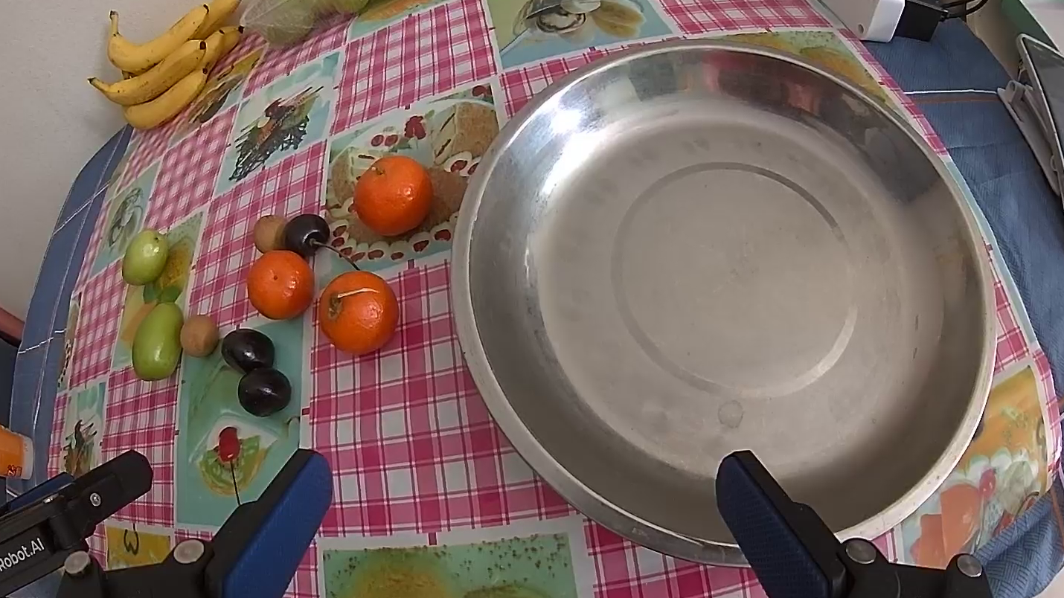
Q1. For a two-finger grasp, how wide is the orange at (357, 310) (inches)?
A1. 1.4 in

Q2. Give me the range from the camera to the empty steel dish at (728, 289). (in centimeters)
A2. 17.4 cm

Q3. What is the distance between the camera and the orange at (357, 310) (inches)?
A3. 7.1 in

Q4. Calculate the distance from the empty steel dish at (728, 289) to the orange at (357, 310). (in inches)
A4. 6.1 in

